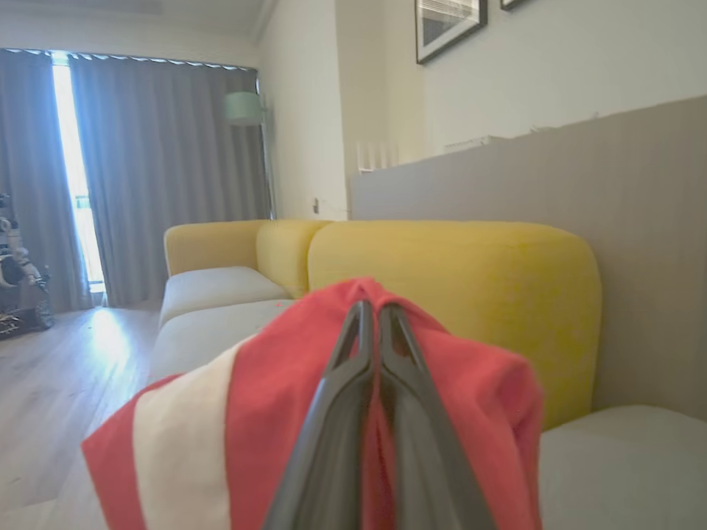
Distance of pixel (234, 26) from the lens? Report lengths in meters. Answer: 3.296 meters
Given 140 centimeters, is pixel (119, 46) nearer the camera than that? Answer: no
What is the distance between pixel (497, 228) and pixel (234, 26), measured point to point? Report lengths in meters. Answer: 3.559 meters
